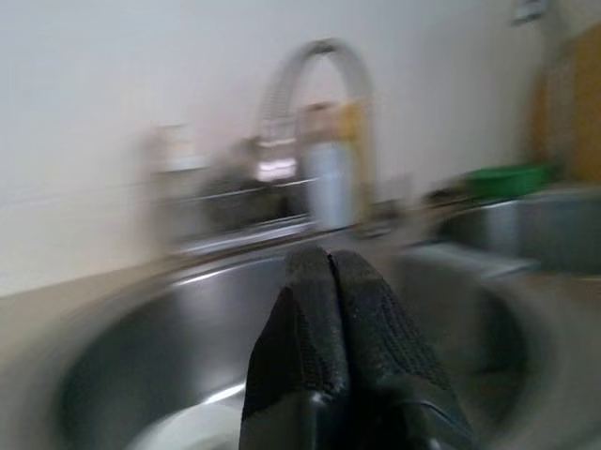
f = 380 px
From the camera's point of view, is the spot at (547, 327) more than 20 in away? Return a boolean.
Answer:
False
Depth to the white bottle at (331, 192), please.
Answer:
The camera is 53.4 cm from the white bottle at (331, 192).
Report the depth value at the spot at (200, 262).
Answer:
Roughly 46.1 cm.
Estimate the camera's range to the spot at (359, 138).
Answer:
About 55.8 cm.
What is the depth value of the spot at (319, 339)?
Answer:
I'd say 6.1 cm.
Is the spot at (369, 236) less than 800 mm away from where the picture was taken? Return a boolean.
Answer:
True
